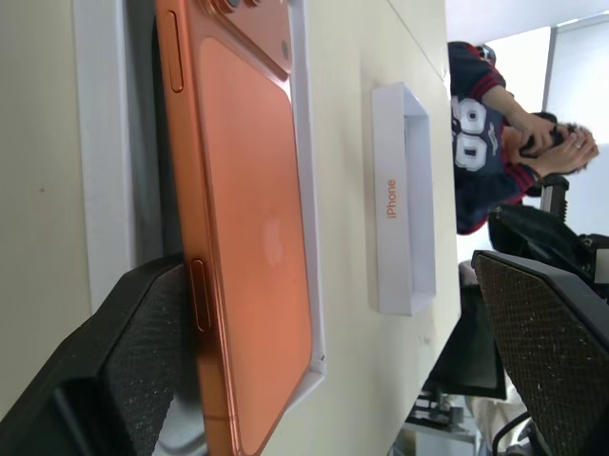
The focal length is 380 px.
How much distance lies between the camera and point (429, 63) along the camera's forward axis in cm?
54.4

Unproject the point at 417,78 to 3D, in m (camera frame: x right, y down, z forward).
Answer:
(0.139, -0.187, 0.462)

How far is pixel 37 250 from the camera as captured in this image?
0.298 ft

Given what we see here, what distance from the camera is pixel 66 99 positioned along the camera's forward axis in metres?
0.096

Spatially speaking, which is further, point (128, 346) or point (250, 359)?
point (250, 359)

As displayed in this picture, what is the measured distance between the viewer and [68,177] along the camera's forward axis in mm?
95

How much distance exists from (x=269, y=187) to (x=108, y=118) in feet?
0.159

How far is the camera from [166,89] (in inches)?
3.17

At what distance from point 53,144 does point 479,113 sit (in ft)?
3.514

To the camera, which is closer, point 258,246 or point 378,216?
point 258,246

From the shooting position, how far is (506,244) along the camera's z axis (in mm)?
178

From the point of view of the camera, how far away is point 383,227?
31.0 cm

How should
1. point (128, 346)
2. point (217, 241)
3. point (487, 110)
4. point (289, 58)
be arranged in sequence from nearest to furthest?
point (128, 346), point (217, 241), point (289, 58), point (487, 110)

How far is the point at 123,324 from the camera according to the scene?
0.061 meters

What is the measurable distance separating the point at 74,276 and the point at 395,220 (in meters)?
0.250

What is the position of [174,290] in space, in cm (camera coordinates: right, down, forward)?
(-2.7, 1.3, 7.9)

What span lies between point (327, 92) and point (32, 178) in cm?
18.9

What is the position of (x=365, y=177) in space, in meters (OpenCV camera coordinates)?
(0.048, -0.042, 0.299)

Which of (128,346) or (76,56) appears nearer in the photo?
(128,346)

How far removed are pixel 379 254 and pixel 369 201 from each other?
4.4 cm

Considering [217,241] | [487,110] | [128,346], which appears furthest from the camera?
[487,110]

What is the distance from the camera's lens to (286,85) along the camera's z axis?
5.58 inches
